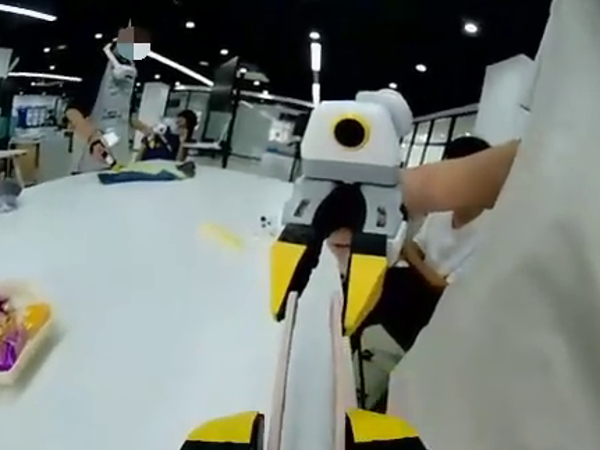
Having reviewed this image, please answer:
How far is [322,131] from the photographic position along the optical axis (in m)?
0.22

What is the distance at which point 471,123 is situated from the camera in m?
4.02

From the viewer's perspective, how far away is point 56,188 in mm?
815

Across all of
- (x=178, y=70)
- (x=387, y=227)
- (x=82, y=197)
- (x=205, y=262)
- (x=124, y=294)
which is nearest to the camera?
(x=387, y=227)

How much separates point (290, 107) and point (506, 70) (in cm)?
440.4

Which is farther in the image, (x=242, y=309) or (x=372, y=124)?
(x=242, y=309)

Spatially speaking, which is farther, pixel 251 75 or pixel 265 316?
pixel 251 75

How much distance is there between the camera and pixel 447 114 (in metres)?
4.73

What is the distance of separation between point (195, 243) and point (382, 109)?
0.53 metres

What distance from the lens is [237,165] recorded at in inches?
214.51

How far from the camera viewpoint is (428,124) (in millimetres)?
5680

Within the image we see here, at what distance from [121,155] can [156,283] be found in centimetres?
135.6

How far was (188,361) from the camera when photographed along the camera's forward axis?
29.3cm

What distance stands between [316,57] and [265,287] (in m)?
4.82

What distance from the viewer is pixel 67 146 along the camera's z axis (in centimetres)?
344.7

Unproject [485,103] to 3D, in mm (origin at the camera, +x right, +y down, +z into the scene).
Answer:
(1869, -1329, 2422)

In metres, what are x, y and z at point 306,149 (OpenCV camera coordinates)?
(0.006, -0.060, 0.230)

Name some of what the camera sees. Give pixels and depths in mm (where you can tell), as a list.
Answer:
- white table (121,266): 449 mm
- pale shirt (567,296)
